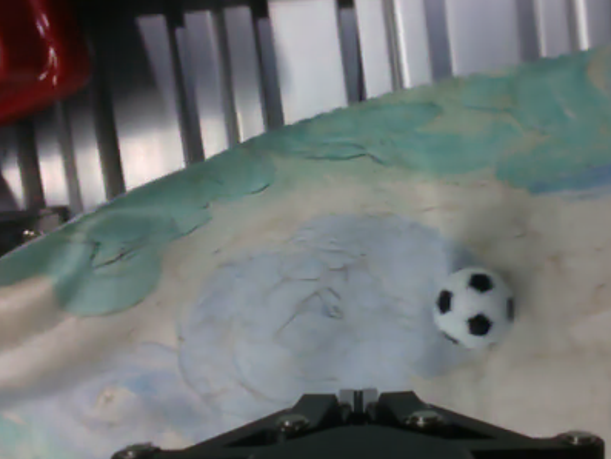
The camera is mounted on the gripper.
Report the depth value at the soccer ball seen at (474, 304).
Roughly 0.311m.
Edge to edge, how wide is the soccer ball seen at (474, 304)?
Roughly 0.035m.
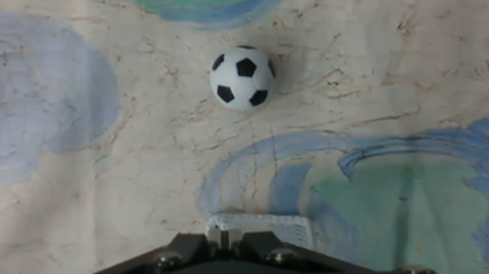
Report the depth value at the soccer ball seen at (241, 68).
Roughly 0.302m.
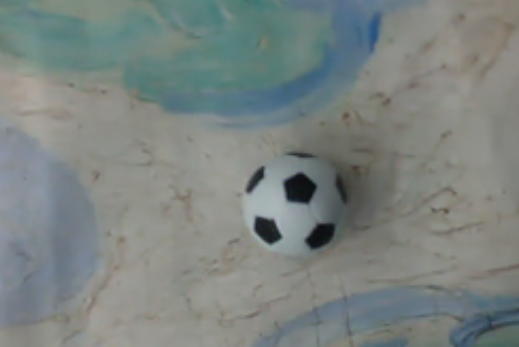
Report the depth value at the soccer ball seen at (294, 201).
Roughly 0.300m.
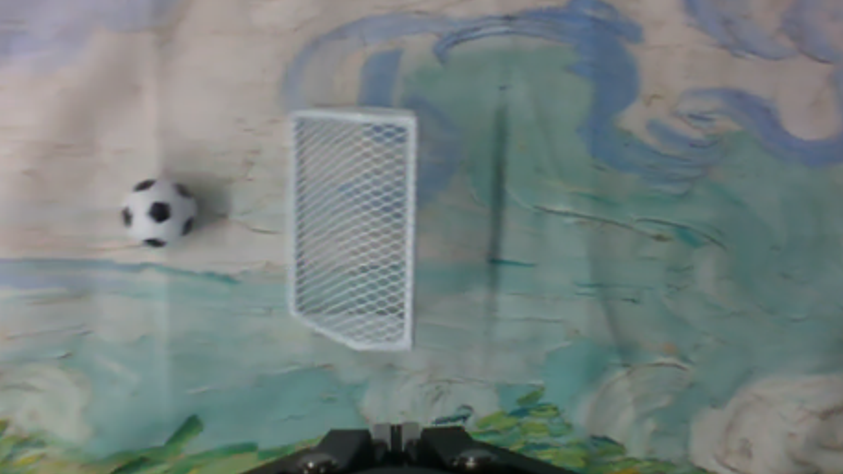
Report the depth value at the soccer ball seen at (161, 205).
Roughly 0.400m.
